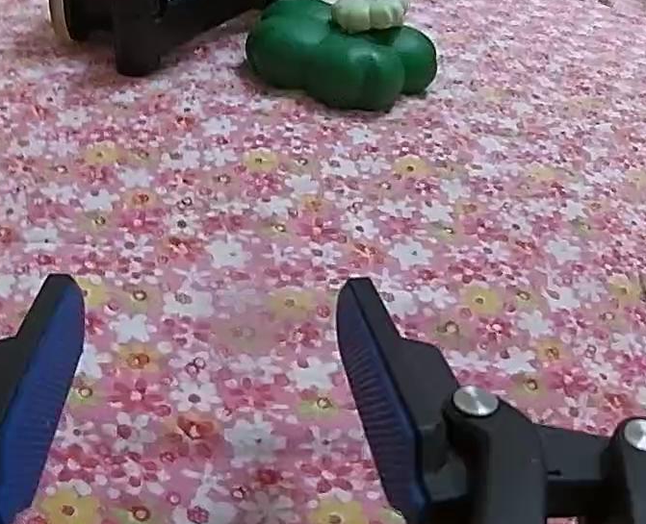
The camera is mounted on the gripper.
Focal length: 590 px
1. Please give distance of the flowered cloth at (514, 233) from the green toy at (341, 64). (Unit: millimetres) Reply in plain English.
The vector from the flowered cloth at (514, 233) to the green toy at (341, 64) has a length of 108 millimeters.
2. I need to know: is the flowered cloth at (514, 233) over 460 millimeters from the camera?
No
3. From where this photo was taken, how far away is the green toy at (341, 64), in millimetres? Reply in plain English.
The distance from the camera to the green toy at (341, 64) is 254 millimeters.
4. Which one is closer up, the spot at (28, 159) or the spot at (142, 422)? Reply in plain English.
In the comparison between the spot at (28, 159) and the spot at (142, 422), the closer to the camera is the spot at (142, 422).
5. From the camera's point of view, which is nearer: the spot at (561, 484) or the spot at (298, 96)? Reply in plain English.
For the spot at (561, 484) versus the spot at (298, 96), closer to the camera is the spot at (561, 484).
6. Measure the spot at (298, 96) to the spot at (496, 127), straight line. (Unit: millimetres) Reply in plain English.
The estimated distance from the spot at (496, 127) to the spot at (298, 96) is 96 millimeters.
